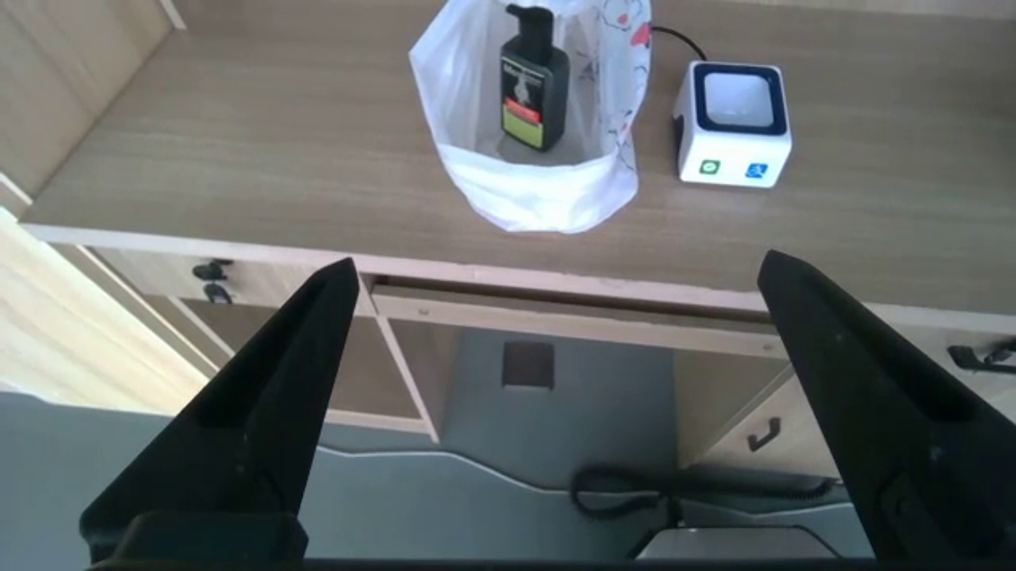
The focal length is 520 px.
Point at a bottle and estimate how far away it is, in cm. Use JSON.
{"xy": [534, 62], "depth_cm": 46.1}
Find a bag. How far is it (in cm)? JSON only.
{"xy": [556, 191], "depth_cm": 40.9}
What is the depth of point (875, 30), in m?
0.678
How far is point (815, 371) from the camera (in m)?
0.106
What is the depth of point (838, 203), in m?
0.508
